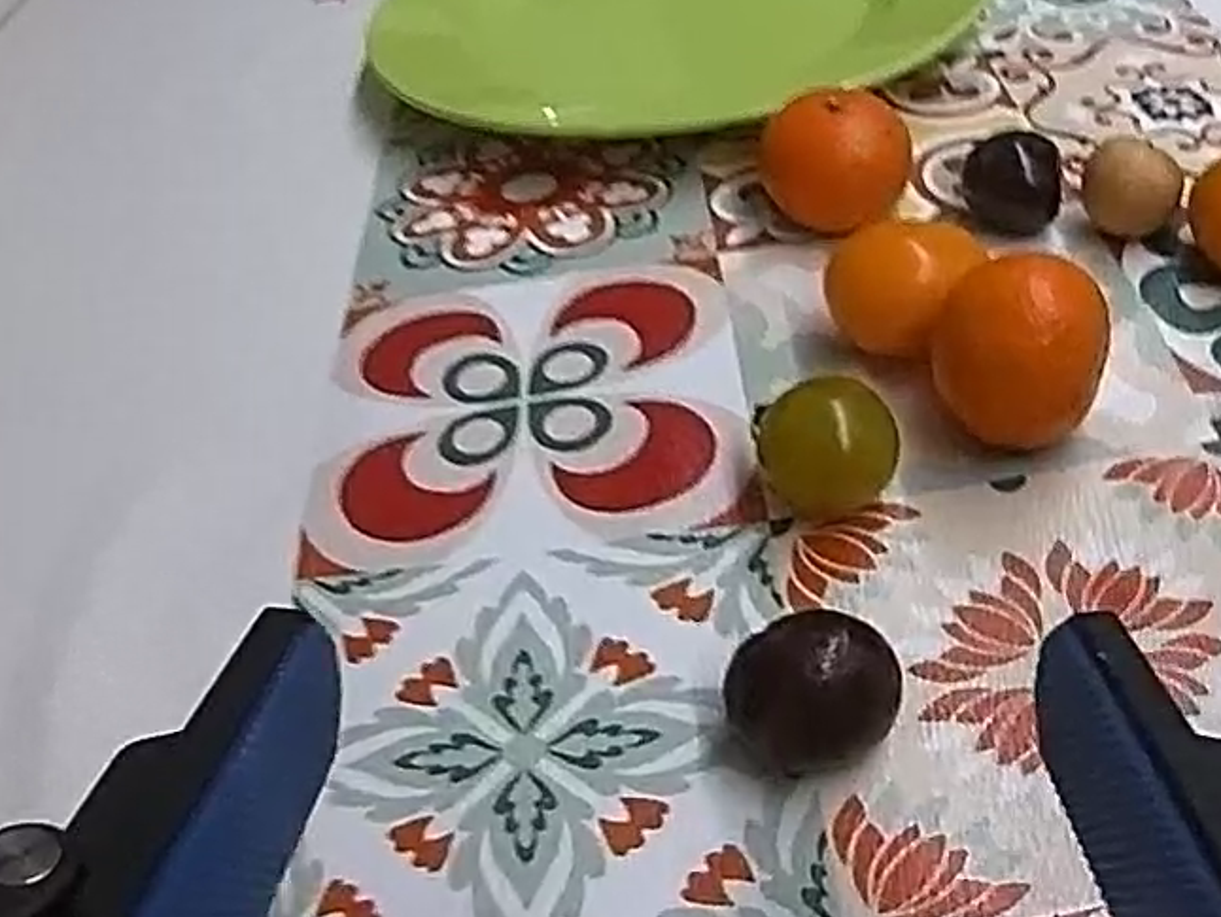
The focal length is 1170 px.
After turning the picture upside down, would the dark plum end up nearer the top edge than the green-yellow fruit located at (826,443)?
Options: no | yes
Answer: yes
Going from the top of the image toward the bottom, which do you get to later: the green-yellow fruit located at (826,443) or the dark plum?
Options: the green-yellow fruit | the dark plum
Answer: the dark plum
